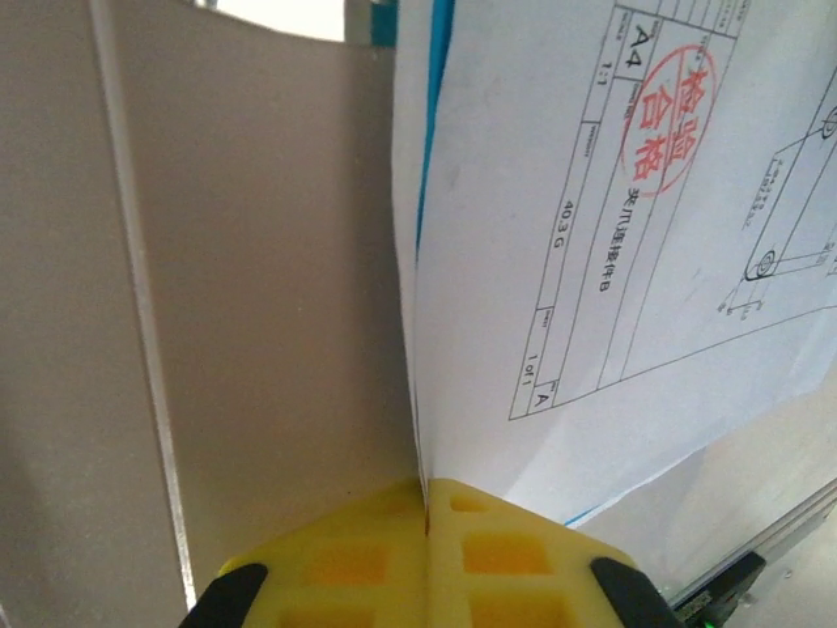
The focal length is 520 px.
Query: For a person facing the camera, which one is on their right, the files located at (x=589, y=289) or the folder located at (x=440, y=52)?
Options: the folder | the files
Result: the folder
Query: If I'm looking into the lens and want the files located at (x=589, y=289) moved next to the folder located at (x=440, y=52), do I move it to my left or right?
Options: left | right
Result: right
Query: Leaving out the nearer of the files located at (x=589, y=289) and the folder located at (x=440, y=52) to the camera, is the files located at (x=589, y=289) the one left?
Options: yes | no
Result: yes
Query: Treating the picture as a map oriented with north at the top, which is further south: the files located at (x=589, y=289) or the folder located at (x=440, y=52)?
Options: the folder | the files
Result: the files
